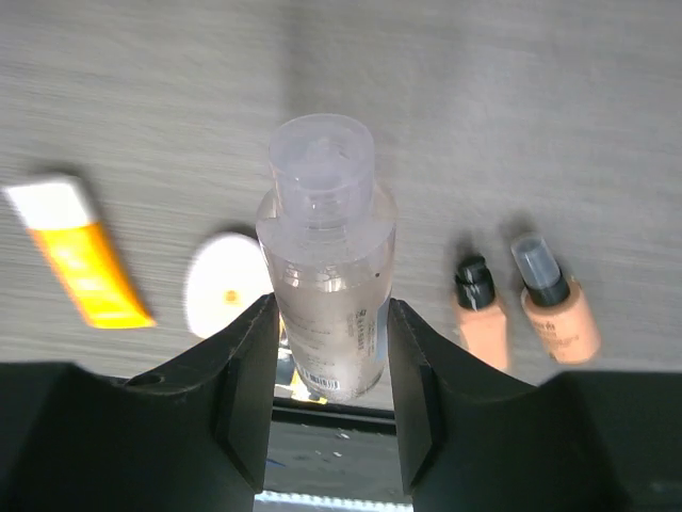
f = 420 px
Could you tell me the width of the beige foundation bottle near column 552, row 299 (cm)? Digits only. -> 3.5
